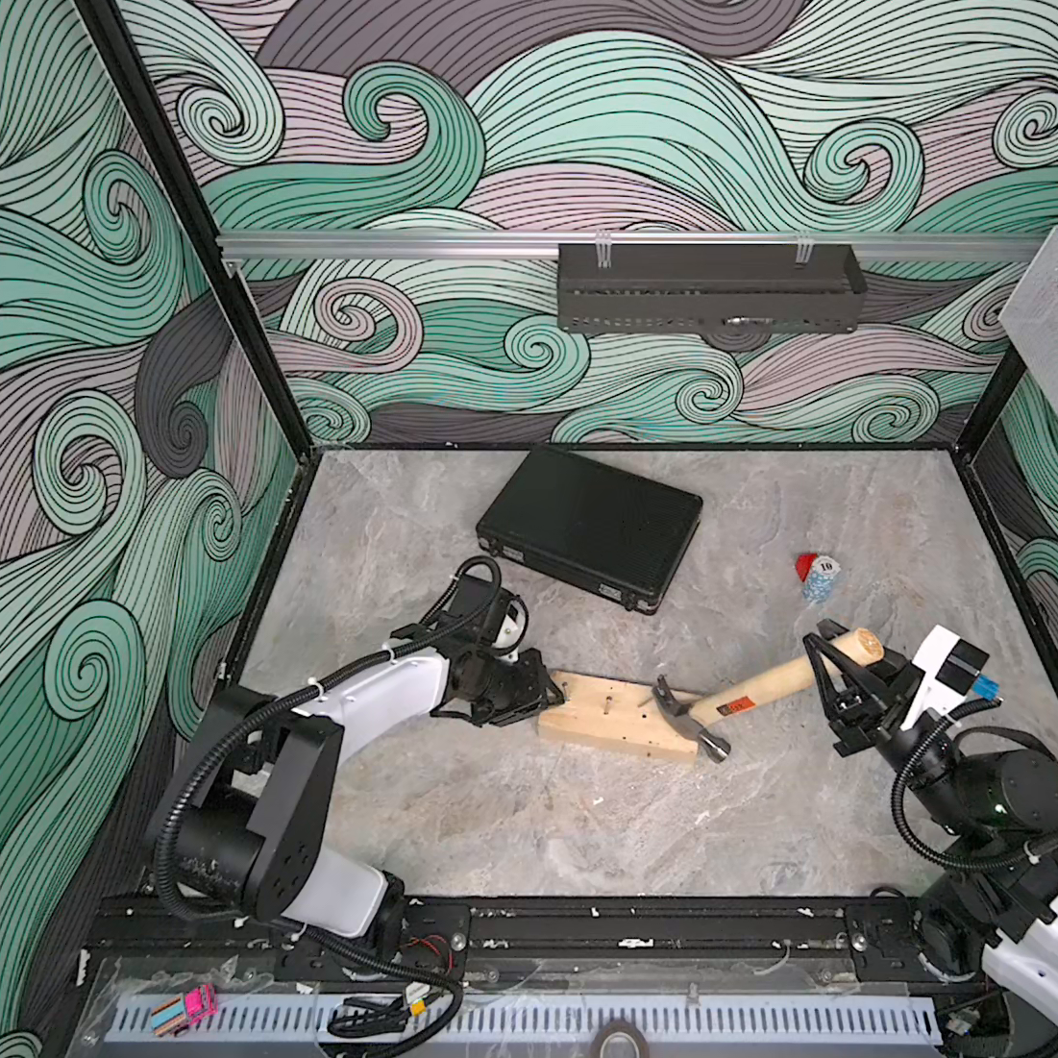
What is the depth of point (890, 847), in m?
0.816
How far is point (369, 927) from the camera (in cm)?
63.4
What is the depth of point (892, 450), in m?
1.245
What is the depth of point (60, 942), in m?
0.719
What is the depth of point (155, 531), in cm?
87.8
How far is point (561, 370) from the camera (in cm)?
116.7
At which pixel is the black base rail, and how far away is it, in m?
(719, 942), 0.761 m
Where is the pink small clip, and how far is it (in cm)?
(200, 1002), 69.4 cm
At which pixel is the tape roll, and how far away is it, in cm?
(622, 1045), 68.4 cm
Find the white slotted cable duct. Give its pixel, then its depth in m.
(461, 1026), 0.705 m
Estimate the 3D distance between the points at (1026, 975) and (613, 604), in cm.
60.4
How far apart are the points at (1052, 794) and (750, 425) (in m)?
0.815
